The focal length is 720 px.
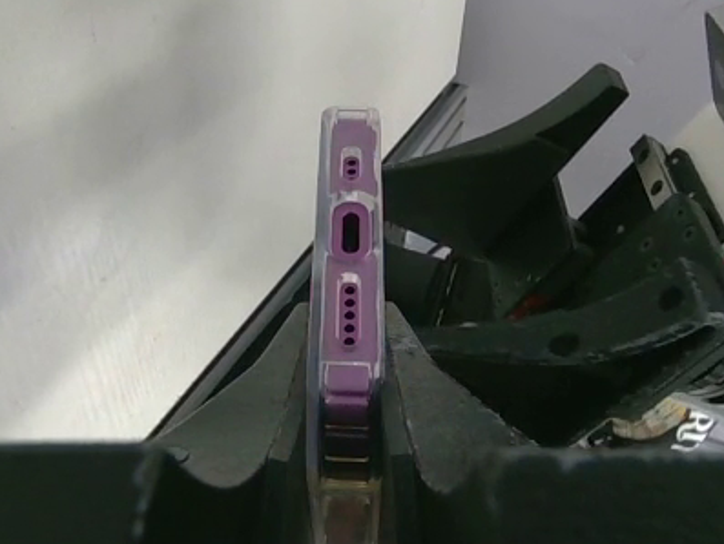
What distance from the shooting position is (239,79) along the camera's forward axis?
1.123 feet

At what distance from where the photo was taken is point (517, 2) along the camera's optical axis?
2.263 feet

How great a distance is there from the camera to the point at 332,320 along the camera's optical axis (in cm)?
11.4

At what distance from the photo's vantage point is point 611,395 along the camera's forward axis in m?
0.214

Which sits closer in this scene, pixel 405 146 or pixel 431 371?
pixel 431 371

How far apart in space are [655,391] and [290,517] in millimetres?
167

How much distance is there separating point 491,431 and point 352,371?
0.097 feet

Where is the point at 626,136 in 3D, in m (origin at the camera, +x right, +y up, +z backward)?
(0.270, 0.139, -0.724)

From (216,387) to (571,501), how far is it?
39.3cm

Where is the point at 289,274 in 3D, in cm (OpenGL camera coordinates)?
(-4.8, -0.1, -47.2)

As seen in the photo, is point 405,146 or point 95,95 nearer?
point 95,95

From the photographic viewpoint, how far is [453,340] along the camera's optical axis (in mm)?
225

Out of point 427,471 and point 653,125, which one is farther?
point 653,125

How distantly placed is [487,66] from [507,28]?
0.152 ft

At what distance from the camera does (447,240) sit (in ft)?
1.031

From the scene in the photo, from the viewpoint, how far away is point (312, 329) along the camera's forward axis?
0.373 ft

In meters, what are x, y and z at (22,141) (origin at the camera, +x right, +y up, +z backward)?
(-0.110, 0.042, -0.229)

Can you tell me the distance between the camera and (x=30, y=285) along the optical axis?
0.253 meters

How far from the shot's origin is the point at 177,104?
302 millimetres

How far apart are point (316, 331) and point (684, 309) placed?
0.125m

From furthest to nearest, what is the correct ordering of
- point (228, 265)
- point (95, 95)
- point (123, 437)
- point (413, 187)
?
1. point (228, 265)
2. point (123, 437)
3. point (413, 187)
4. point (95, 95)

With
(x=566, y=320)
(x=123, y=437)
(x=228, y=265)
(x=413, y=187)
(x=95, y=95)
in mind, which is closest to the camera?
(x=566, y=320)

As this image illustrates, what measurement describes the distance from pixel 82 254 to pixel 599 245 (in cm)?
19.5
